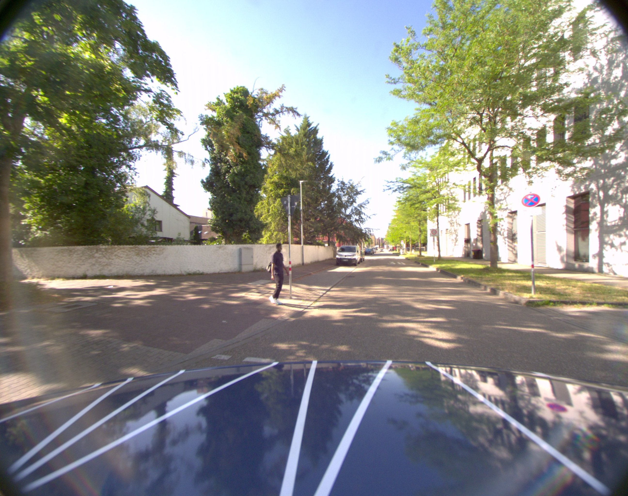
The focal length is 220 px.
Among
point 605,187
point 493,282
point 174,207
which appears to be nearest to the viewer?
point 493,282

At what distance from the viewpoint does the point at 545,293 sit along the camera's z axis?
23.4 ft

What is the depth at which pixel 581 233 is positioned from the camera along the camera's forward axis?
1257cm

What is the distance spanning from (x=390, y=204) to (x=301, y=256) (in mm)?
40845

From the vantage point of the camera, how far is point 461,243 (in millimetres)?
29175

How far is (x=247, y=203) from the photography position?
554 inches

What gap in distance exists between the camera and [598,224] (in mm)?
10844

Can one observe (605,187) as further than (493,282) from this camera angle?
Yes

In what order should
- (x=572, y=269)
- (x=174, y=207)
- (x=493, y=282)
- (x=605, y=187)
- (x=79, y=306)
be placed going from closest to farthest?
(x=79, y=306) → (x=493, y=282) → (x=605, y=187) → (x=572, y=269) → (x=174, y=207)

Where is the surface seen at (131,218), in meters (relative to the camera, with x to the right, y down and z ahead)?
(-9.99, -1.73, 12.01)

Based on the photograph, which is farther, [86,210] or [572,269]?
[572,269]

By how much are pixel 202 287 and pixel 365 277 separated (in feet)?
28.0

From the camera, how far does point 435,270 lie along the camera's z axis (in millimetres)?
15336

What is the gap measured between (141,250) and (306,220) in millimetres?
16628

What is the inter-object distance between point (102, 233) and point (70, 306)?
642cm

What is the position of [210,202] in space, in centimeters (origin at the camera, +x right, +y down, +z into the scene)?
(-696, -316, 1460)

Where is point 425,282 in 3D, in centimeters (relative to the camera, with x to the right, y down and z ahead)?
(529, 156, 1064)

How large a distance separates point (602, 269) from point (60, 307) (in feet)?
70.3

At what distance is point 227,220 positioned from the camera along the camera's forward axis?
517 inches

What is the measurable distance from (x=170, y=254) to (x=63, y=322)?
6631 millimetres

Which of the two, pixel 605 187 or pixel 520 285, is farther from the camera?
pixel 605 187

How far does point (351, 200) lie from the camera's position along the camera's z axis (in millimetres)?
28829

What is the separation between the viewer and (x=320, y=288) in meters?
9.49
